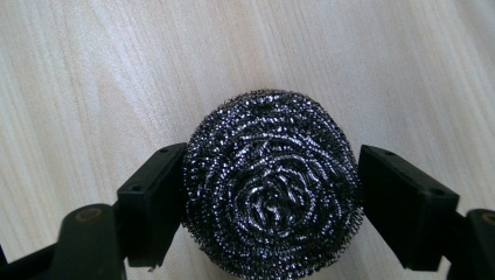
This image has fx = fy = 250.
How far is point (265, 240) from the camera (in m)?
0.07
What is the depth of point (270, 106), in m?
0.07
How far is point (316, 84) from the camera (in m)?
0.11
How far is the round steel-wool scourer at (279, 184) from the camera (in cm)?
6.9
